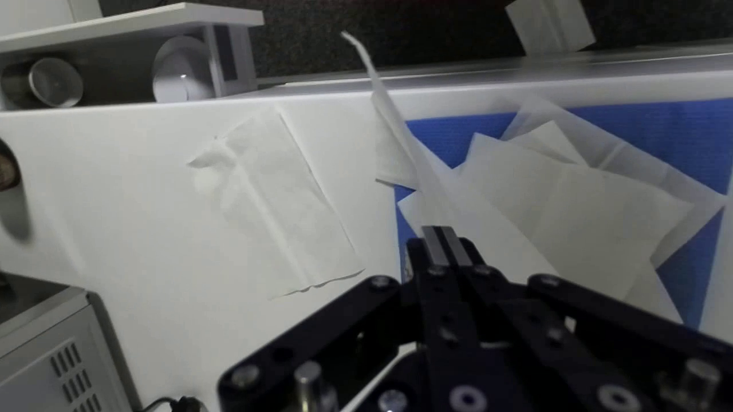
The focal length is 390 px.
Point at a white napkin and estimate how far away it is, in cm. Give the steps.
Pixel: (253, 176)
Edges: (228, 133), (312, 285)
Span in pixels = sqrt((312 - 228)^2 + (285 - 133)^2) = 174 px
True span ≈ 19.6 cm
Depth = focal length * true span / span in pixels = 390 * 19.6 / 174 = 43.9 cm
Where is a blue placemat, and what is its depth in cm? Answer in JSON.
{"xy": [680, 130], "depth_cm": 27.5}
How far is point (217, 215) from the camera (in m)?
0.47
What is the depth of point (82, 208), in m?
0.57
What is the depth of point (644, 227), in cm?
30.2
